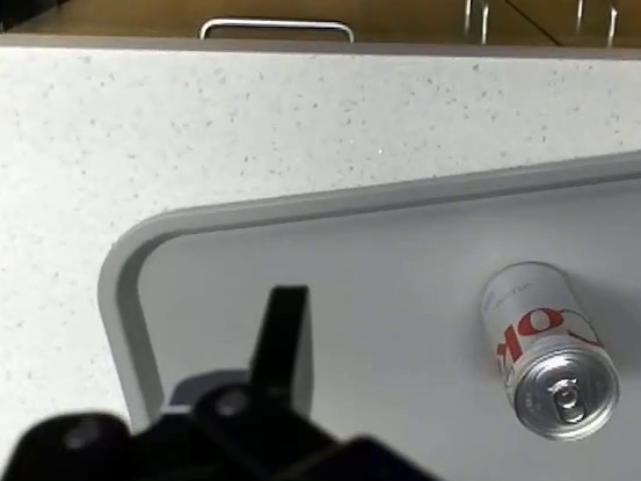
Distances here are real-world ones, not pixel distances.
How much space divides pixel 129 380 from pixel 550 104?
302 millimetres

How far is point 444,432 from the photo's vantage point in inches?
22.04

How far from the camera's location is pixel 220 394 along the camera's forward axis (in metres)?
0.115

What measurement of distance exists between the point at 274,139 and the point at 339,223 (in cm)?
6.3

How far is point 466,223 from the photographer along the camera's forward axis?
0.499 meters

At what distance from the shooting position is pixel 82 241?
51.1cm

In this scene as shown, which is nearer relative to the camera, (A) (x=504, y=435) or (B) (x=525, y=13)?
(A) (x=504, y=435)

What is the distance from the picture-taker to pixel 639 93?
1.528 feet

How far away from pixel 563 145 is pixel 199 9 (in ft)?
1.388

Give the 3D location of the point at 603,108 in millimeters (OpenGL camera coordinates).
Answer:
(161, 75, -470)

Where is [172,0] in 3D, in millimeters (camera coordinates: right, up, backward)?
(-146, 238, -846)

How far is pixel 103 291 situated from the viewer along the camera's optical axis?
0.505m

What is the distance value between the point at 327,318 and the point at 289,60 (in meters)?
0.161

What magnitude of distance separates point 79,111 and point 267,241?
0.420ft

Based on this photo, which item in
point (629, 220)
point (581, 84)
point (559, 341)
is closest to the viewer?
point (559, 341)

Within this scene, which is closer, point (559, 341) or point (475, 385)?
point (559, 341)

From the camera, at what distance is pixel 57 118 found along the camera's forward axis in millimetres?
481

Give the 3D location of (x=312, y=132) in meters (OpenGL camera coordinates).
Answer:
(-0.004, 0.061, -0.480)

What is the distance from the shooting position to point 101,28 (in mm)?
677

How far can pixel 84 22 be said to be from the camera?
0.697 metres

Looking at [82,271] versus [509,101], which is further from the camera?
[82,271]

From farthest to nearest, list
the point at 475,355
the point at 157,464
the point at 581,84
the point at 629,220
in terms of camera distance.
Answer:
the point at 475,355
the point at 629,220
the point at 581,84
the point at 157,464

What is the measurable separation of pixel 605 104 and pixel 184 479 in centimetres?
41.8
